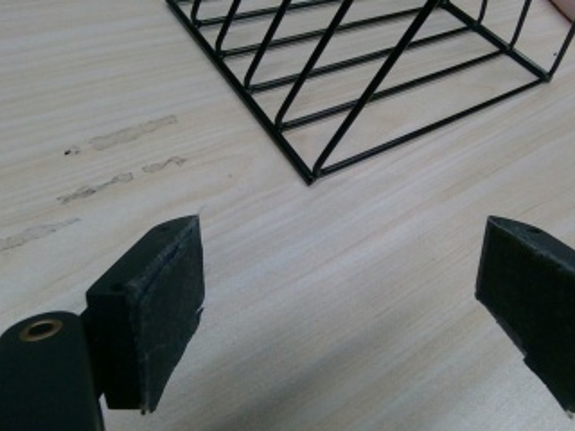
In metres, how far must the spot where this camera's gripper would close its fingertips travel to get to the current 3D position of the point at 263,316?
0.047

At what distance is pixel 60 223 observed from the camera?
0.504 feet

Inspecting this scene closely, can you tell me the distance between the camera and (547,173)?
0.651 ft

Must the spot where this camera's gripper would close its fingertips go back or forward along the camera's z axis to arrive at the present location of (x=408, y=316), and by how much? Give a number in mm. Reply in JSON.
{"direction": "forward", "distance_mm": 33}

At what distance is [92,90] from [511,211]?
212 mm

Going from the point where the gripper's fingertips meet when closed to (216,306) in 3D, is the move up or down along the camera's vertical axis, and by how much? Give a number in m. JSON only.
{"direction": "down", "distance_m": 0.025}

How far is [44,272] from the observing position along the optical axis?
14.2 centimetres

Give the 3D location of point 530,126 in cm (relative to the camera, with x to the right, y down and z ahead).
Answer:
(14.2, -5.2, 21.9)

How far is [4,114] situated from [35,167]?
38 mm

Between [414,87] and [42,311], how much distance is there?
0.213m

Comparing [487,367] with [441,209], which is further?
[441,209]

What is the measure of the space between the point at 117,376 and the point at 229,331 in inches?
2.80

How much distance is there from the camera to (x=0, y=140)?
173 millimetres

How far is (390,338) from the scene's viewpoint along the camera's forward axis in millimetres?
141

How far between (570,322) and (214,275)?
0.112 meters

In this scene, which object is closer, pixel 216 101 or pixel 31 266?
pixel 31 266

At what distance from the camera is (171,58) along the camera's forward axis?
216mm

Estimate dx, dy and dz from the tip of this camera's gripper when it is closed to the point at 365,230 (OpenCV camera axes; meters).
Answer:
(0.018, -0.001, 0.054)

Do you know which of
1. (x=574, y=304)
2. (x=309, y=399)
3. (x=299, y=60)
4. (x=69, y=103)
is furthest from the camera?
(x=299, y=60)

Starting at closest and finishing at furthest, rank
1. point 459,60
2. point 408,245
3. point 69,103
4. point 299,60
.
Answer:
point 408,245 → point 69,103 → point 299,60 → point 459,60

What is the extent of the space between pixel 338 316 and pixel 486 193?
0.332 ft

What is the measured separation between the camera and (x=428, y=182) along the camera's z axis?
0.186 metres

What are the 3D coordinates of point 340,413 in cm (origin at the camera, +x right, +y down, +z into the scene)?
(1.7, 6.4, 12.5)

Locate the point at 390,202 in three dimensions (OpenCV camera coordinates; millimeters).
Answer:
(47, -6, 177)

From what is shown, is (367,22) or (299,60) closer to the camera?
(299,60)

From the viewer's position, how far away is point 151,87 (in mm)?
202

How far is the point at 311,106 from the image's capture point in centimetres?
20.7
